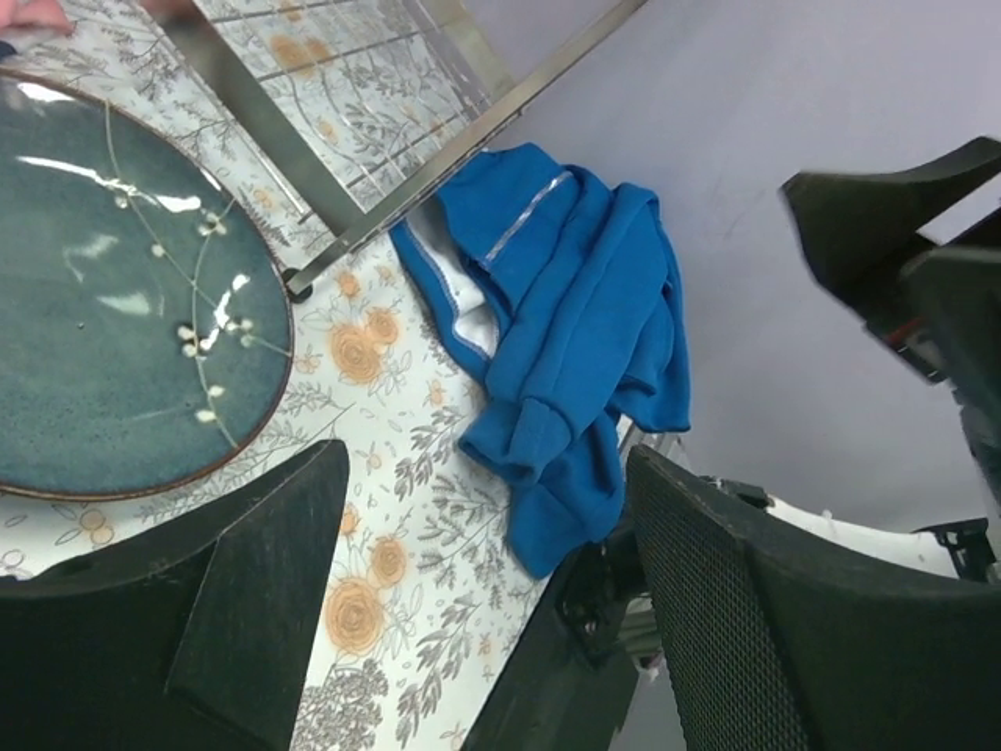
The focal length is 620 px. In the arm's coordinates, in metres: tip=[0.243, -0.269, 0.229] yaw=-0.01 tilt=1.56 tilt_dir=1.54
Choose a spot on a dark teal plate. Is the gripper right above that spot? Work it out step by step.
Dark teal plate: pixel (147, 319)
Going straight down, the gripper lands at: (127, 622)
Gap right in the image ≈ -0.044 m (measured in the arm's xy plane; from this camera angle, the point appears right of the landing spot)
Gap up in the image ≈ 0.138 m
Image right, in the arm's axes = (cos(yaw), sin(yaw)) = (cos(-0.01), sin(-0.01)) = (1.000, -0.010)
Image up, in the arm's axes = (-sin(yaw), cos(yaw)) = (0.010, 1.000)
Move = gap right × image right + gap up × image up = -0.044 × (1.000, -0.010) + 0.138 × (0.010, 1.000) = (-0.043, 0.138) m
Goal = tip + move = (0.243, -0.269) + (-0.043, 0.138) = (0.200, -0.131) m
Length of the move = √((-0.043)² + 0.138²) = 0.145 m
Lined up (within 0.02 m)? 0.145 ≥ 0.02, so no
